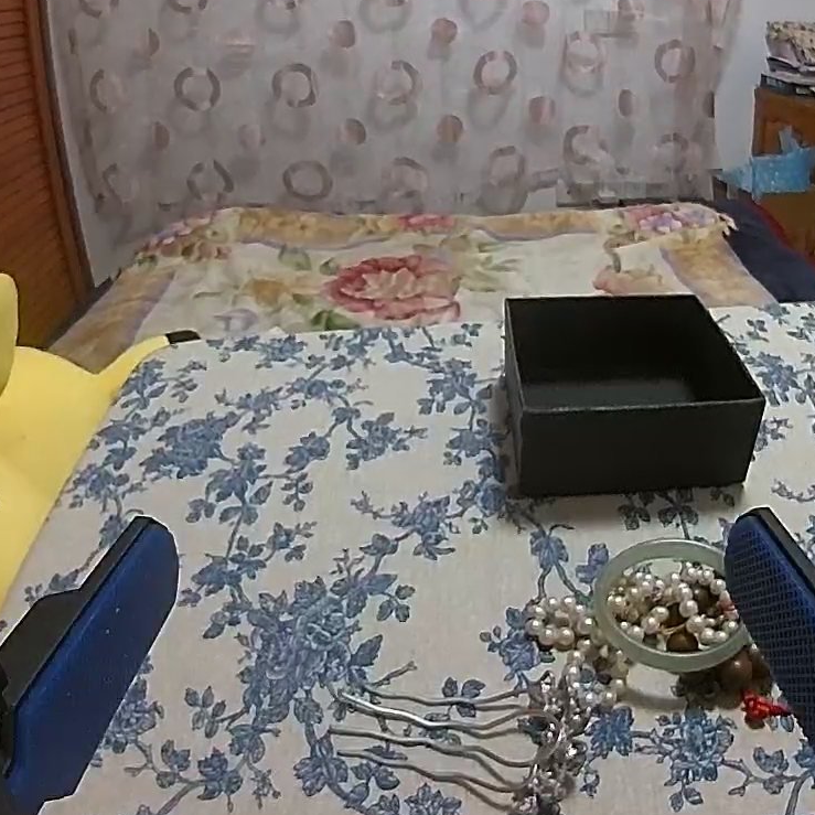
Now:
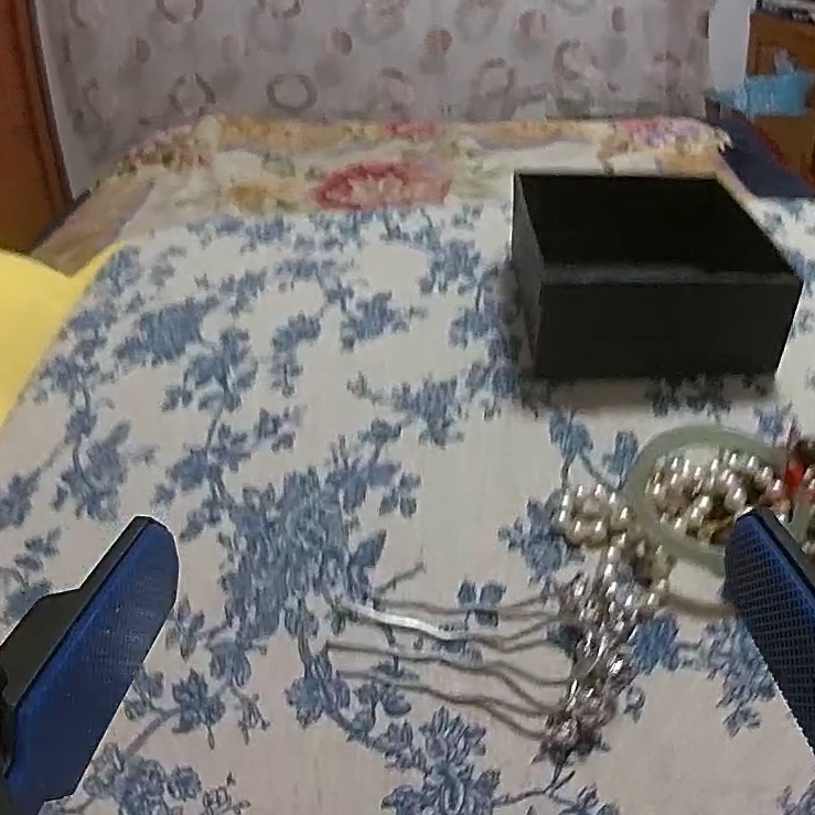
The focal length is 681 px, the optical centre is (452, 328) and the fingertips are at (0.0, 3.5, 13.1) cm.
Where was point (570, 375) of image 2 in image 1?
[551, 493]
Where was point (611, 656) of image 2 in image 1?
[568, 744]
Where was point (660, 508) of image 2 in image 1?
[620, 617]
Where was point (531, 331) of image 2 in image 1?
[516, 453]
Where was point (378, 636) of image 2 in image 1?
[373, 724]
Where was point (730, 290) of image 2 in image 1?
[697, 412]
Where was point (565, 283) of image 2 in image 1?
[544, 413]
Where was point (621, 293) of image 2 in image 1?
[596, 419]
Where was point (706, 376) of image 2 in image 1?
[676, 490]
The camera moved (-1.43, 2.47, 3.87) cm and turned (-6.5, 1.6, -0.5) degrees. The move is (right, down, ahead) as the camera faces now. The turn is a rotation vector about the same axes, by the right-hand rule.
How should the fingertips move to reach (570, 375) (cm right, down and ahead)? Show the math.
In image 1: (551, 493)
Lens distortion: small
Without the rotation = (551, 493) rotated by (6.5, -1.6, 0.5) degrees = (529, 413)
Parallax in x = 529 - 570 = -41 px
Pixels from centre = 529 - 452 = 77 px
Depth = (focal length * move right - pixels from centre * move ahead) / parallax = (681 * (-1.43) - 77 * 3.87) / (-41) = (-973.83 - 297.99) / (-41) = -1271.82 / (-41) = 31.0 cm
Right of the camera = (x - centre x) * depth / focal length = (570 - 452) * 31.0 / 681 = 5.4 cm
Down from the camera = (y - centre y) * depth / focal length = (375 - 328) * 31.0 / 681 = 2.1 cm
From the fingertips = (right, down, depth) - fingertips = (5.4, 2.1, 31.0) - (0.0, 3.5, 13.1) = (5.4, -1.4, 17.9) cm
Is that point where the fingertips would close? no
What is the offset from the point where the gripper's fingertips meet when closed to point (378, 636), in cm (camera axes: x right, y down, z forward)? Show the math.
In image 1: (373, 724)
Lens distortion: too large to triangulate
Depth by eye ≈ 21.0 cm
Right of the camera ≈ -2.5 cm
Down from the camera ≈ 10.3 cm
From the fingertips = (right, down, depth) - fingertips = (-2.5, 10.3, 21.0) - (0.0, 3.5, 13.1) = (-2.5, 6.8, 7.9) cm
Is that point where the fingertips would close? no
